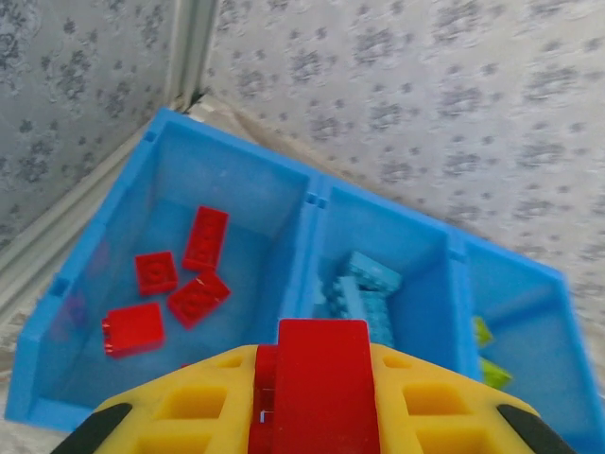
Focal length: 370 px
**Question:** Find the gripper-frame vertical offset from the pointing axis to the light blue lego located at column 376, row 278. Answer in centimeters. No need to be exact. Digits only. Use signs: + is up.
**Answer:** -16

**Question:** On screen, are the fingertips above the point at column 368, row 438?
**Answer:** yes

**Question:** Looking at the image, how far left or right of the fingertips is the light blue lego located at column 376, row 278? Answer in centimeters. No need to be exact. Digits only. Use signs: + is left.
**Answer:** -7

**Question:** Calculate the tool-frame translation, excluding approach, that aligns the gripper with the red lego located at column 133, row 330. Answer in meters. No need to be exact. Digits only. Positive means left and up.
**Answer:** 0.14, -0.13

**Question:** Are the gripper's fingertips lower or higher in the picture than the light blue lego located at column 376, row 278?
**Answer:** lower

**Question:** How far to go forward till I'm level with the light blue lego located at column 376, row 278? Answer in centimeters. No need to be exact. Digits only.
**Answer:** 28

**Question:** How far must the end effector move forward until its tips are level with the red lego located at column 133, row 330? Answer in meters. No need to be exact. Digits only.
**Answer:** 0.16

